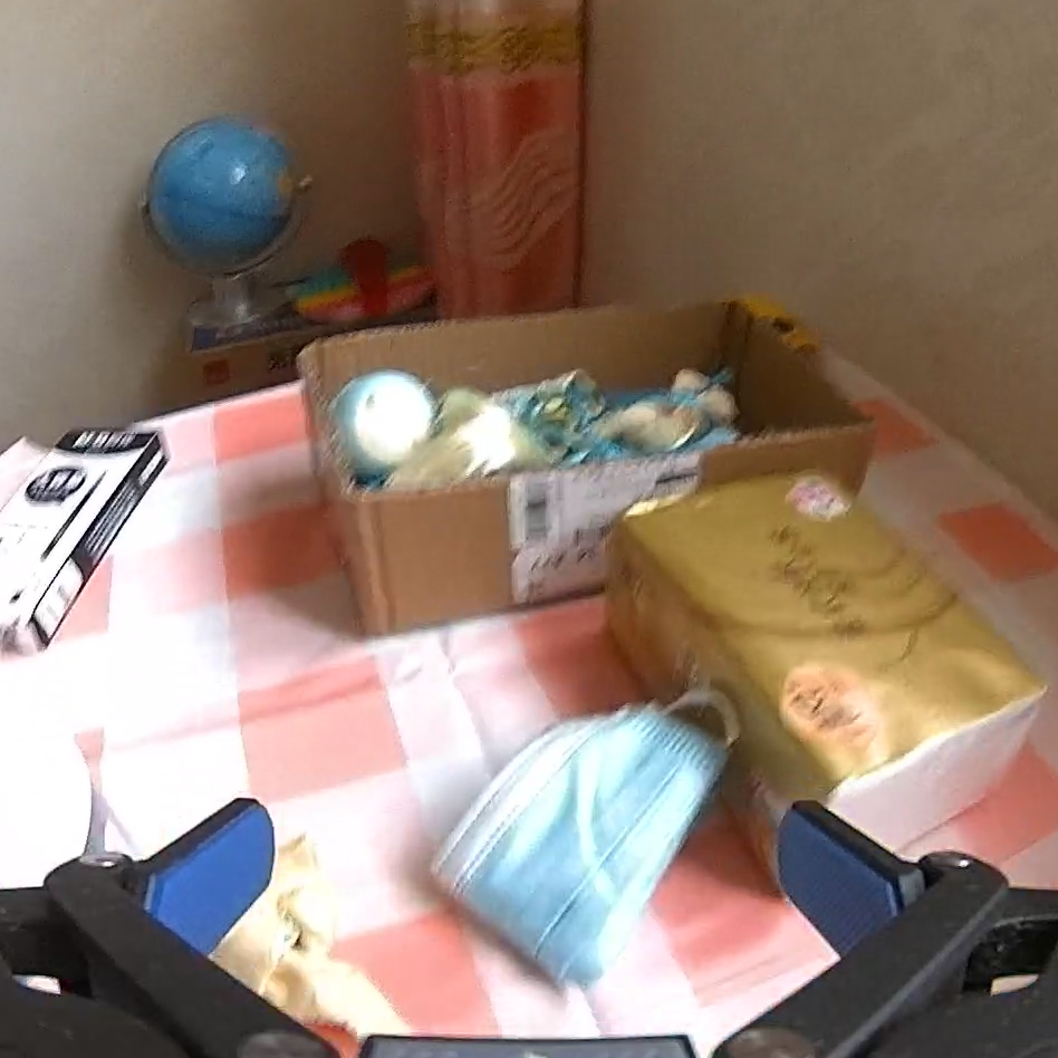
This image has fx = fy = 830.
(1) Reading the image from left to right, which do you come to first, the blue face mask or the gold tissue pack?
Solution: the blue face mask
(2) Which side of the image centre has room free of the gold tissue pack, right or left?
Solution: left
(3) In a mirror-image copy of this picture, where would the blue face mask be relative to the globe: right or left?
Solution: left
